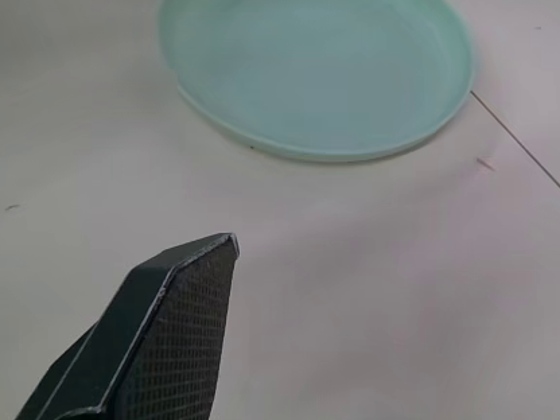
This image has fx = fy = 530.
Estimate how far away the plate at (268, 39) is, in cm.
32.7
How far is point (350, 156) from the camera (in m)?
0.297
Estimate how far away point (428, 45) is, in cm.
36.7
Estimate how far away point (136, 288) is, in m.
0.073
